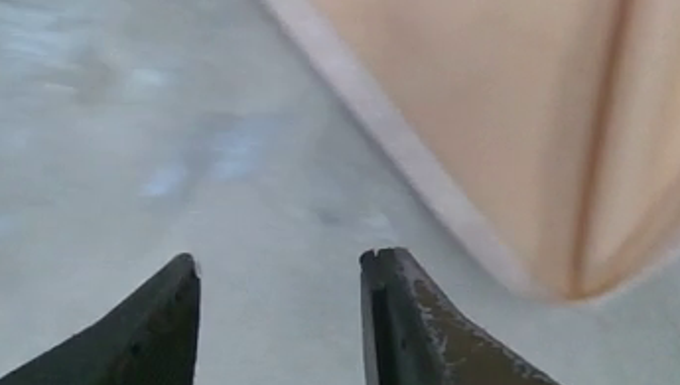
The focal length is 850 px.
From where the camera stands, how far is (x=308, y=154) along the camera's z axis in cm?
20.5

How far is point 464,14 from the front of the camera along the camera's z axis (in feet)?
0.635

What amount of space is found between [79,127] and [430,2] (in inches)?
3.40

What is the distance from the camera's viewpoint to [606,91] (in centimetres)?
20.6

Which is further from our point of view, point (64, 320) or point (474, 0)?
point (64, 320)

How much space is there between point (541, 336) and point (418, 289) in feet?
0.387

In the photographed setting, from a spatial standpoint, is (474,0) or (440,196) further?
(440,196)

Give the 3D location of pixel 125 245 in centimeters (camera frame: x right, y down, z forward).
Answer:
(-5.3, 1.3, 21.1)

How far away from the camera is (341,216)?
21.3 centimetres

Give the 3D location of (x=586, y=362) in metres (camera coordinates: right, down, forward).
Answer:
(0.069, 0.047, 0.240)

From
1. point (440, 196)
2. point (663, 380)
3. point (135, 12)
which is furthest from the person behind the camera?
point (663, 380)

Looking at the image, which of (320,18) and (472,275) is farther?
(472,275)

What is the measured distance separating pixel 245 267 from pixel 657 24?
4.60 inches

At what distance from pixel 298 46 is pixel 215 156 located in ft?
0.110

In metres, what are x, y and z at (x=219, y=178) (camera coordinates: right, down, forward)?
(-0.029, -0.004, 0.205)

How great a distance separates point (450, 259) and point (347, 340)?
0.035 meters

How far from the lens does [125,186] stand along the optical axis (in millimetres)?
204

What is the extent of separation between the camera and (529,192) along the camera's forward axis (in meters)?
0.215

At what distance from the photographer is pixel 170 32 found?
0.621 ft

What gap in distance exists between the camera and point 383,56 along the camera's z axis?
7.73 inches

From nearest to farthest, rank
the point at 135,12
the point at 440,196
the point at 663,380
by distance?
the point at 135,12, the point at 440,196, the point at 663,380

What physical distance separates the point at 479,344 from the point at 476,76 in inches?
4.24

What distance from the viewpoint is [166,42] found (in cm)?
19.0
